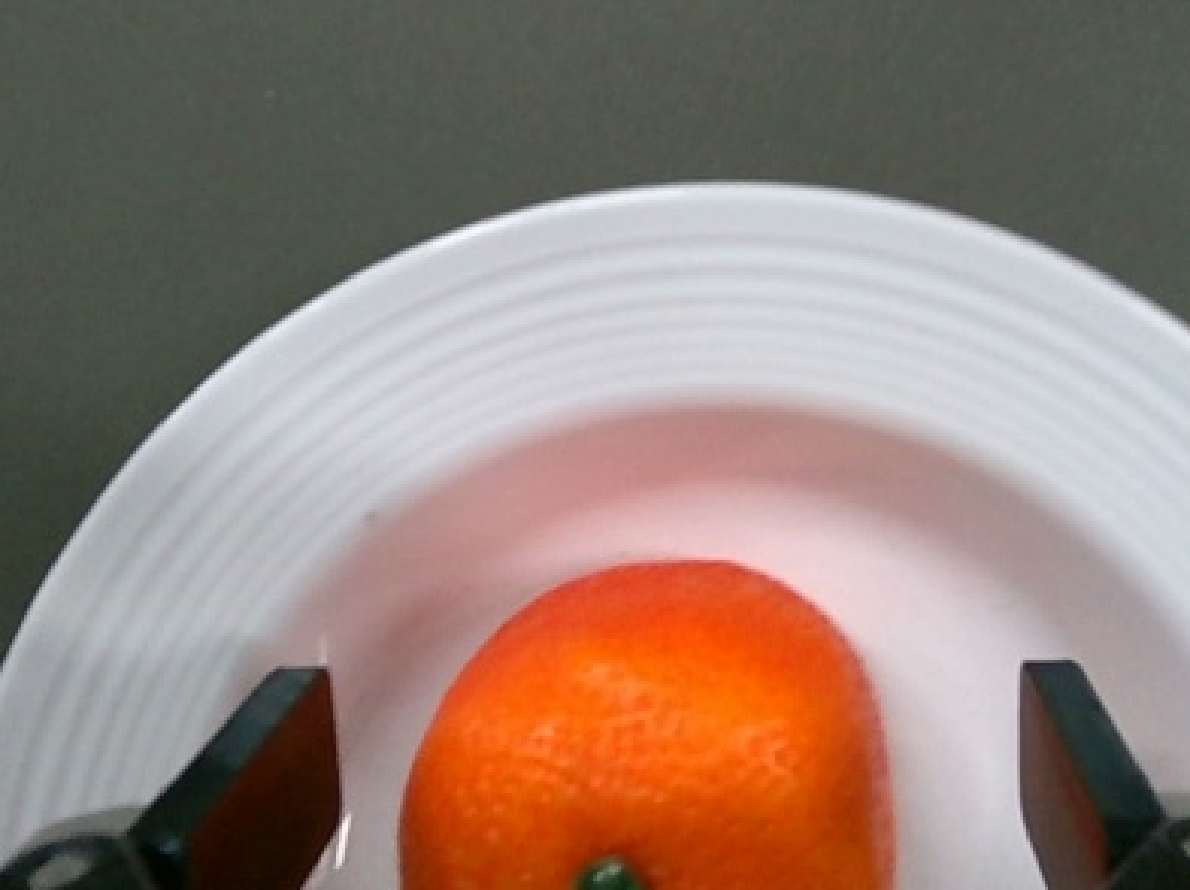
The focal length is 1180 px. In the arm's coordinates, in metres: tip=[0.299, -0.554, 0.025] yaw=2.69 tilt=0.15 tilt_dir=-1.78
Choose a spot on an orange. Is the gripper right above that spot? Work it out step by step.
Orange: pixel (649, 821)
Going straight down, the gripper lands at: (683, 741)
Gap right in the picture ≈ -0.001 m
Gap up in the picture ≈ 0.000 m
Picture right, in the arm's axes = (cos(yaw), sin(yaw)) = (cos(2.69), sin(2.69)) = (-0.900, 0.436)
Picture up, in the arm's axes = (-sin(yaw), cos(yaw)) = (-0.436, -0.900)
Move = gap right * picture right + gap up * picture up = -0.001 * (-0.900, 0.436) + 0.000 * (-0.436, -0.900) = (0.001, 0.000) m
Goal = tip + move = (0.299, -0.554) + (0.001, 0.000) = (0.300, -0.554) m
Length of the move = sqrt(0.001^2 + 0.000^2) = 0.001 m
Lined up (within 0.02 m)? 0.001 < 0.02, so yes
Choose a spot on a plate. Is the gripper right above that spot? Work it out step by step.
Plate: pixel (885, 404)
Going straight down, the gripper lands at: (683, 741)
Gap right in the picture ≈ 0.030 m
Gap up in the picture ≈ 0.047 m
Picture right, in the arm's axes = (cos(yaw), sin(yaw)) = (cos(2.69), sin(2.69)) = (-0.900, 0.436)
Picture up, in the arm's axes = (-sin(yaw), cos(yaw)) = (-0.436, -0.900)
Move = gap right * picture right + gap up * picture up = 0.030 * (-0.900, 0.436) + 0.047 * (-0.436, -0.900) = (-0.047, -0.029) m
Goal = tip + move = (0.299, -0.554) + (-0.047, -0.029) = (0.252, -0.583) m
Length of the move = sqrt((-0.047)^2 + (-0.029)^2) = 0.055 m
Lined up (within 0.02 m)? 0.055 >= 0.02, so no
